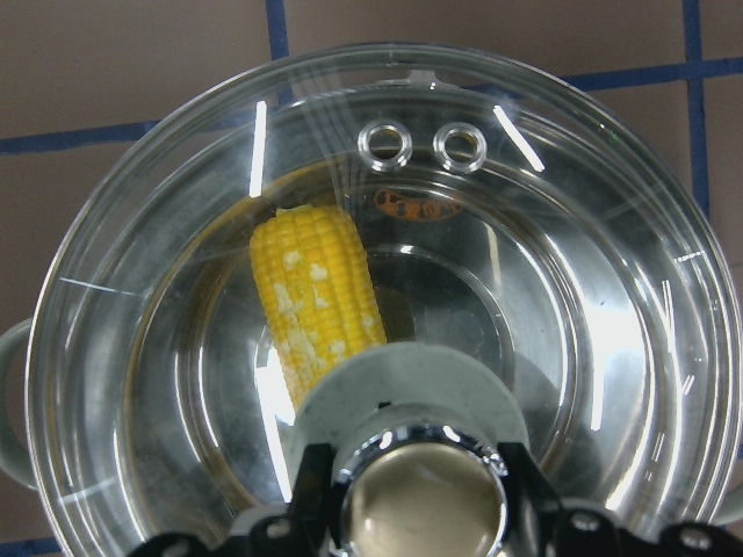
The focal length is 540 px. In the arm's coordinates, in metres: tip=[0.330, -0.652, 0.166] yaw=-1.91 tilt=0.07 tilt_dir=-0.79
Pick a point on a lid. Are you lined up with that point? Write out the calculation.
Lid: pixel (532, 243)
Spot straight below the gripper: (414, 476)
Error right in the picture ~ 0.067 m
Error up in the picture ~ 0.072 m
Picture right, in the arm's axes = (cos(yaw), sin(yaw)) = (cos(-1.91), sin(-1.91)) = (-0.333, -0.943)
Picture up, in the arm's axes = (-sin(yaw), cos(yaw)) = (0.943, -0.333)
Move = error right * picture right + error up * picture up = 0.067 * (-0.333, -0.943) + 0.072 * (0.943, -0.333) = (0.046, -0.087) m
Target = tip + move = (0.330, -0.652) + (0.046, -0.087) = (0.376, -0.739) m
Length of the move = sqrt(0.046**2 + (-0.087)**2) = 0.098 m
Lined up (within 0.02 m)? 0.098 >= 0.02, so no
